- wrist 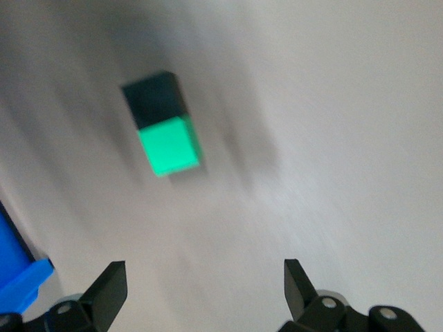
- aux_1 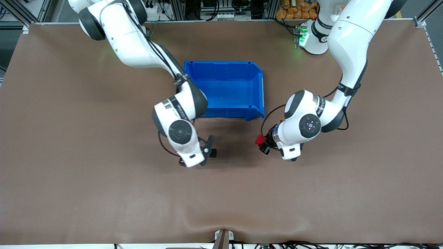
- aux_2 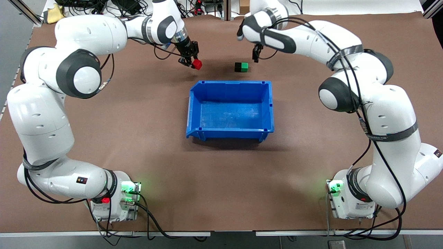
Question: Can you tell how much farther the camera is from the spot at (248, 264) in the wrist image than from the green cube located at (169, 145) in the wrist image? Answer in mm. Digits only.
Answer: 58

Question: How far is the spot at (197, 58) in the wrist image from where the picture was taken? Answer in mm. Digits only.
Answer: 214

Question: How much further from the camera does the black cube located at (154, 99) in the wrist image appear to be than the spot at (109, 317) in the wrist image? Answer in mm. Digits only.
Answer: 65

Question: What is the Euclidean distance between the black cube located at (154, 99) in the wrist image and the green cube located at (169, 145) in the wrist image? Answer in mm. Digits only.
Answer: 35

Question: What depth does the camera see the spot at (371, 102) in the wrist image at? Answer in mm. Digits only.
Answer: 213

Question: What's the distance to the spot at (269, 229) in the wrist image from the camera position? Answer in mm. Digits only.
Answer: 244

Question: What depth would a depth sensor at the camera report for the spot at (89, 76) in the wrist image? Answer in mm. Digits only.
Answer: 223

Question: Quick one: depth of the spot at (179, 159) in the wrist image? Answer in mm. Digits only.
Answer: 198

